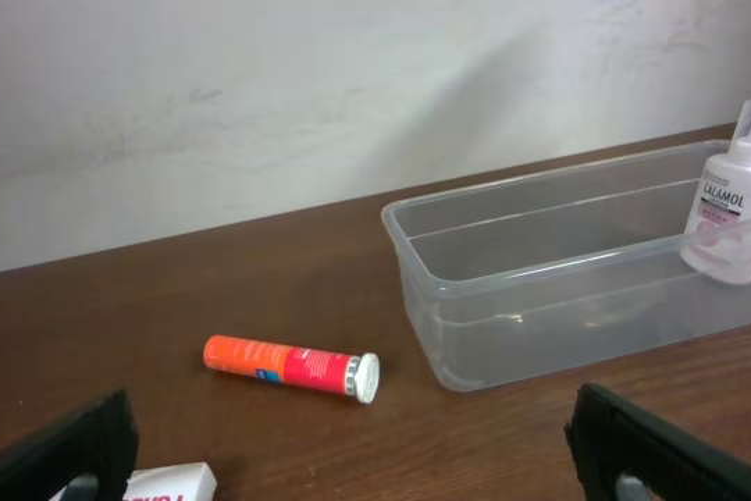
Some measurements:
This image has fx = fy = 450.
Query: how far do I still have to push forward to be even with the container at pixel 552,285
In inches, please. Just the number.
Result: 6.3
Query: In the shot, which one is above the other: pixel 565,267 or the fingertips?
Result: pixel 565,267
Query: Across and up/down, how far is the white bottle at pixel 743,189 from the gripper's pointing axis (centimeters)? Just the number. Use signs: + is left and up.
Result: -28.4, -3.2
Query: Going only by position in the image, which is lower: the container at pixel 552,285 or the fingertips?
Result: the fingertips
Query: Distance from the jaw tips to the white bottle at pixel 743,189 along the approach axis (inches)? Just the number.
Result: 9.6
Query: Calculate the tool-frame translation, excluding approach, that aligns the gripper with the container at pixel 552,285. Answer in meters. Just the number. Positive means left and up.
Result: -0.117, -0.064
